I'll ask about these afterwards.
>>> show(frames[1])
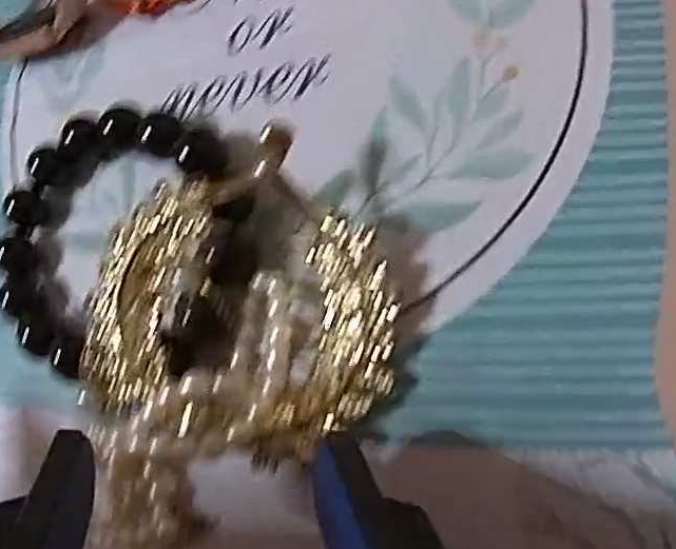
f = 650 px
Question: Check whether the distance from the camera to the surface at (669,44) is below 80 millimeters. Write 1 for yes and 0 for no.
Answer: 0

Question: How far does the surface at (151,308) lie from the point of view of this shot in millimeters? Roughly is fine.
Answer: Maybe 148 millimeters.

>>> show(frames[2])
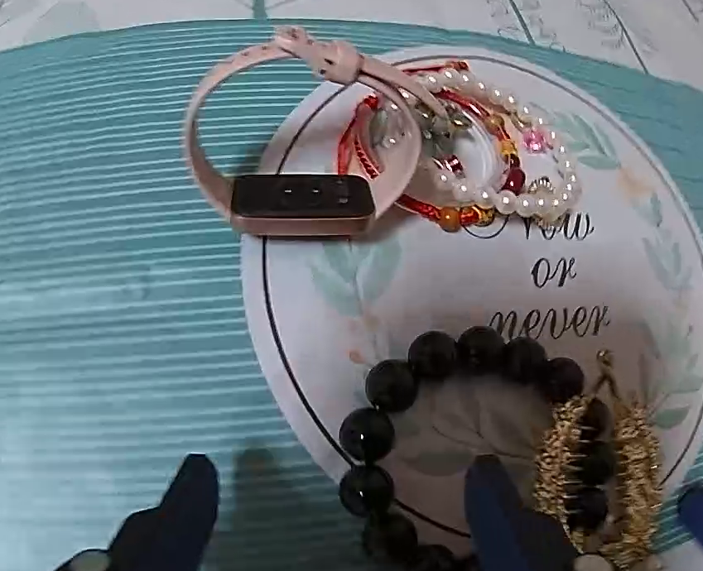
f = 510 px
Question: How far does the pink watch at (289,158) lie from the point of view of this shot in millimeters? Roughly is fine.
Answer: Roughly 171 millimeters.

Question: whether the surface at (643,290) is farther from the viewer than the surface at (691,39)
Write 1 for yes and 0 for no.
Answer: 0

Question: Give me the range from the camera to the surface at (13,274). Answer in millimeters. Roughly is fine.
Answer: It's 139 millimeters away.

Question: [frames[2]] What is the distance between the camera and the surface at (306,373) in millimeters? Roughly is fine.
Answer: About 148 millimeters from the camera.

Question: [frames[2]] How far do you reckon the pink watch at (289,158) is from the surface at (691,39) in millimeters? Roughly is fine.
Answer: That's roughly 312 millimeters.

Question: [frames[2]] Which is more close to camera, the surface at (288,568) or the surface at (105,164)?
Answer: The surface at (288,568) is nearer the lens.

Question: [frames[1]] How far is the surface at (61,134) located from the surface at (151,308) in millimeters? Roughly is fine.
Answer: 74 millimeters or so.

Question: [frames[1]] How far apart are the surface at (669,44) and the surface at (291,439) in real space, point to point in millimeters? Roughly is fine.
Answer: approx 124 millimeters

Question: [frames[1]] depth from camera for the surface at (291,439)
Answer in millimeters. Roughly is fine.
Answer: The depth is 142 millimeters.

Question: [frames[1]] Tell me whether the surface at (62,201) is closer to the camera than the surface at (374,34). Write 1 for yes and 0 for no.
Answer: 0

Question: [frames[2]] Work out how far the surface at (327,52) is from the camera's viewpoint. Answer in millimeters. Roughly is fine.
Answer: Estimated at 118 millimeters.

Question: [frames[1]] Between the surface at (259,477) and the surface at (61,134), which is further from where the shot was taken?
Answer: The surface at (61,134).

